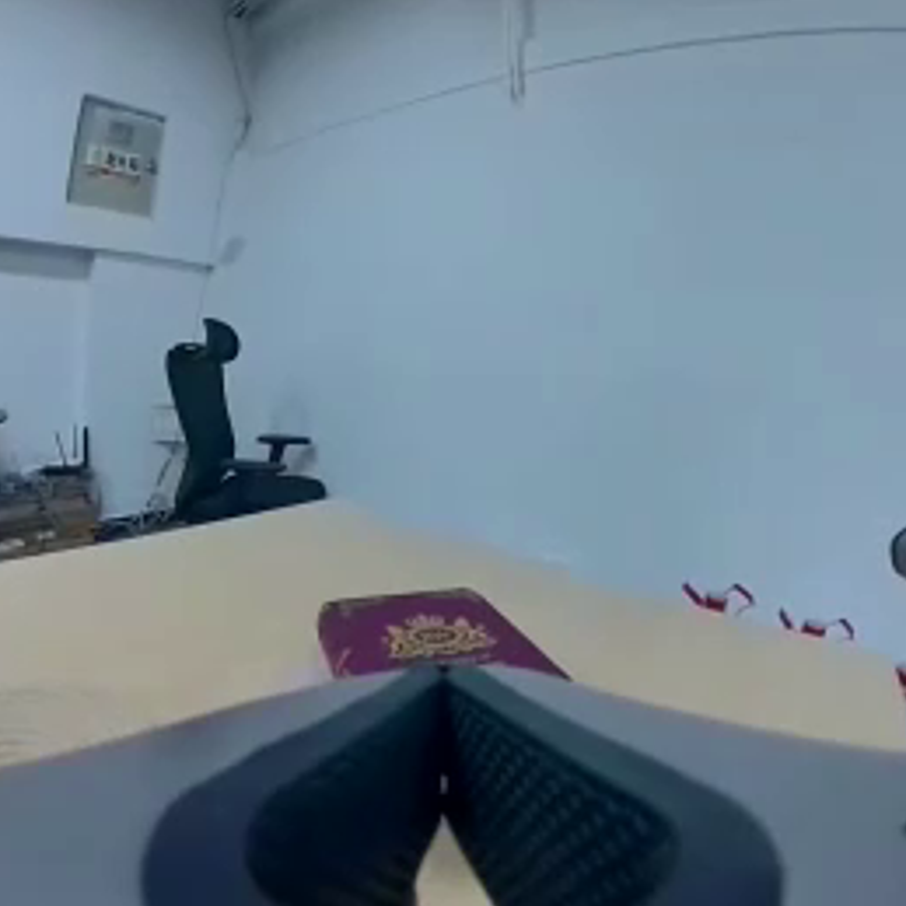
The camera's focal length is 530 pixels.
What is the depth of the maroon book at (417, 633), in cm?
45.7
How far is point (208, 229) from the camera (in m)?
2.699
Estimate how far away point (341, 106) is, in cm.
223.3
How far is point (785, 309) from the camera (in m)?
1.256
